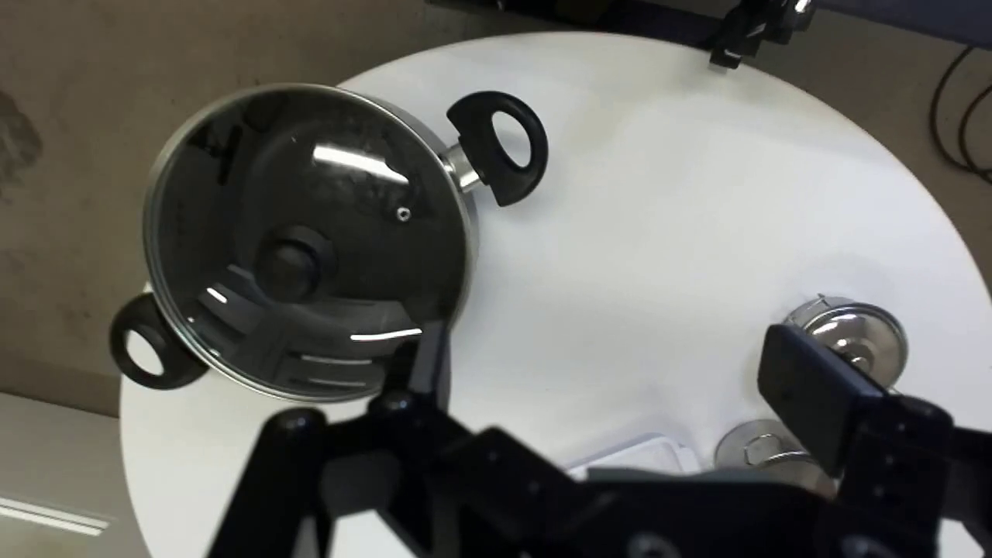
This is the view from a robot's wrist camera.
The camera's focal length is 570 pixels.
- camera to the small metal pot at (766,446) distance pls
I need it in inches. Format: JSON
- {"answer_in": 21.4}
